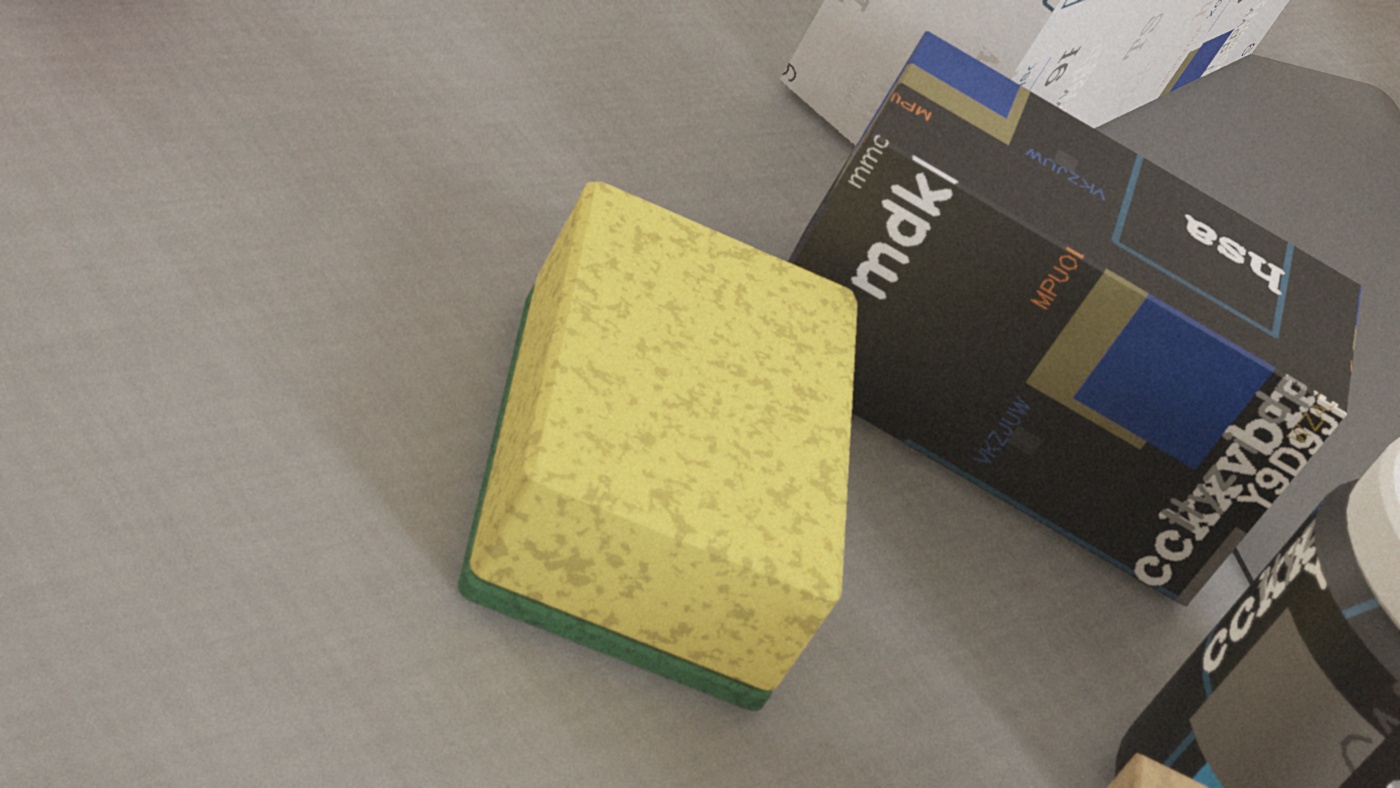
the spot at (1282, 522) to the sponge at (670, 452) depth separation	15.2 cm
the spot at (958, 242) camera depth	56.4 cm
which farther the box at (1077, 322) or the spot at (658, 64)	the spot at (658, 64)
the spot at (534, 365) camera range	51.6 cm
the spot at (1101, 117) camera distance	76.0 cm
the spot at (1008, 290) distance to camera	56.6 cm
